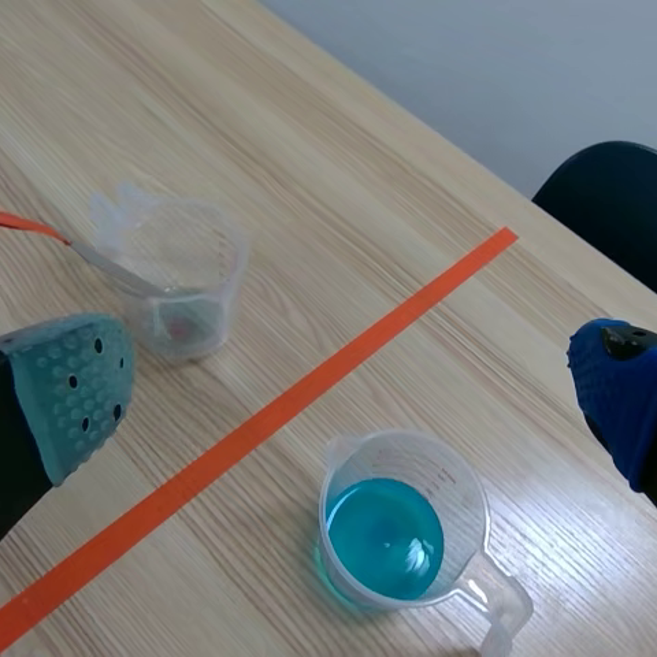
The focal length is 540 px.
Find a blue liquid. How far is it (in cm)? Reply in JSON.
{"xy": [383, 526], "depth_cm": 32.7}
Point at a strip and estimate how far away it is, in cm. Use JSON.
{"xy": [73, 574], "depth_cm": 30.7}
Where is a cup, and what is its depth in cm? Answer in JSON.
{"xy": [389, 459], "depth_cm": 32.2}
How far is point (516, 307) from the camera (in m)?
0.519
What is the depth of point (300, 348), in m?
0.433
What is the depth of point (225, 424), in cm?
38.1
